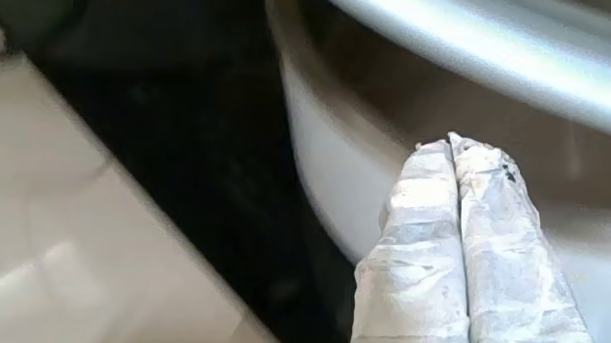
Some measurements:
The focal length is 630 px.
### Tell me the distance from the viewpoint to the point at [94, 300]. In centimetres, please. Digits only.
31.3

### Which is closer: the point at [2, 243], the point at [28, 63]?
point at [2, 243]

### What's the z-distance of the point at [256, 203] from the camera (centimetres)? Digits only.
34.1

### is the point at [594, 85] closer than 6 cm to the camera
no

### Quick one: the point at [167, 44] or the point at [139, 340], which is farther out from the camera?
point at [167, 44]

### distance from the point at [28, 63] to the point at [2, 243] (centimetres)? Digits only.
14.6

